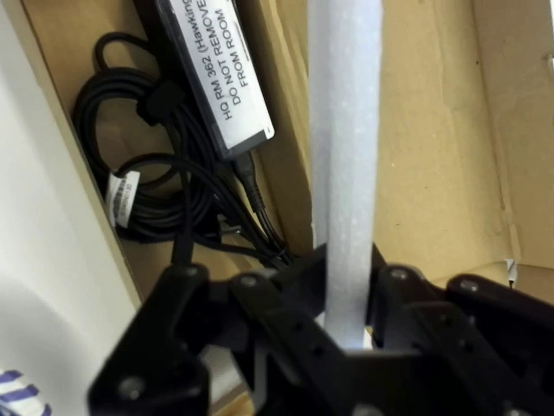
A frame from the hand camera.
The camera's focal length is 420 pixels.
Compare the depth of the surface at (333, 301) and the labelled power adapter near (227, 75); which is closer to the camera? Use a full sentence.
=> Between the labelled power adapter near (227, 75) and the surface at (333, 301), the nearer to the camera turns out to be the surface at (333, 301).
Which has the larger depth value, the surface at (472, 352) or the surface at (193, 207)? Use a full sentence.
=> When the surface at (472, 352) and the surface at (193, 207) are compared by camera distance, the farther is the surface at (193, 207).
How much distance separates the camera from the surface at (115, 27)? Roughly is fine. Use a full sentence.
=> In this image, the depth of the surface at (115, 27) is roughly 0.24 metres.
Which object has the greater depth, the surface at (26, 49) or the surface at (364, 221)? Use a full sentence.
=> Between the surface at (26, 49) and the surface at (364, 221), the greater distance from the camera belongs to the surface at (26, 49).
Tell me if the surface at (490, 368) is nearer to the camera than 0.05 metres.
=> No
Distance from the surface at (364, 221) to the labelled power adapter near (227, 75)? Roughly is fine. Use a full sentence.
=> As the crow flies, the labelled power adapter near (227, 75) to the surface at (364, 221) is 0.15 metres.
Judging from the image, how far is the surface at (472, 352) from the surface at (115, 27)? Roughly is fine. Use a full sentence.
=> From the surface at (472, 352) to the surface at (115, 27) it is 0.24 metres.
